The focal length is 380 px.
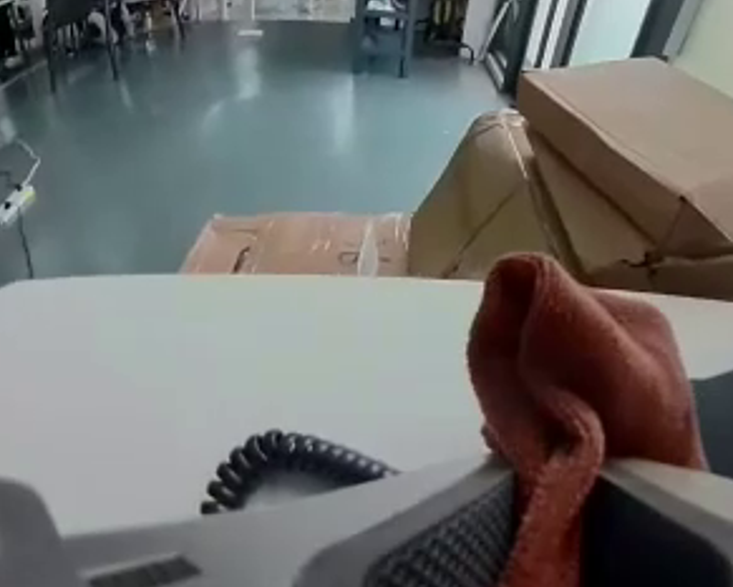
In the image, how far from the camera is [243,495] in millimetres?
130

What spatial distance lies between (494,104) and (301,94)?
1255 mm

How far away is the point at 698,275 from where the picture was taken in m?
0.204

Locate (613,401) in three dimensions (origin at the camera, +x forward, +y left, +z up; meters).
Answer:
(0.082, -0.061, -0.030)

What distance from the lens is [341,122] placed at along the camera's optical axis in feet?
6.974

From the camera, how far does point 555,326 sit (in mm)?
91

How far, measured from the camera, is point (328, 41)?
3124mm

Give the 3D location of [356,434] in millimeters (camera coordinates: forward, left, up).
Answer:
(147, 6, -52)

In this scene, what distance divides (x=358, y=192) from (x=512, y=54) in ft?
4.984

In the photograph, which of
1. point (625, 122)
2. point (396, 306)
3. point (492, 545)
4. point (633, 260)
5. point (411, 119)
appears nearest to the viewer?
point (492, 545)

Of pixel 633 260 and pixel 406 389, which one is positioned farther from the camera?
pixel 633 260

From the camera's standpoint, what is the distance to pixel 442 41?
109.94 inches

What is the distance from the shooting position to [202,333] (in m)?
0.186

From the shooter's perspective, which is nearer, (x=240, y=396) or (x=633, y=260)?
(x=240, y=396)

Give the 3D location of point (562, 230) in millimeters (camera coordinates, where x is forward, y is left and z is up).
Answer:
(279, -156, 52)

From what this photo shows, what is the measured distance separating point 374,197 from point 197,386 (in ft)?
5.103

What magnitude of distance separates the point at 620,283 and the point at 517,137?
25.5 cm

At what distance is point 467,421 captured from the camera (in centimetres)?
14.4

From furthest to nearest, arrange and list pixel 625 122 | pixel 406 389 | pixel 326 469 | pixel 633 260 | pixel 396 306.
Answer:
1. pixel 625 122
2. pixel 633 260
3. pixel 396 306
4. pixel 406 389
5. pixel 326 469

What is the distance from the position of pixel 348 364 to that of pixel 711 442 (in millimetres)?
142

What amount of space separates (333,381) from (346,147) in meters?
1.938

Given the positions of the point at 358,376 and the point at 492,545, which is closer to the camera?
the point at 492,545

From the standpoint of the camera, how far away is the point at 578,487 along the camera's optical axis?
77 millimetres
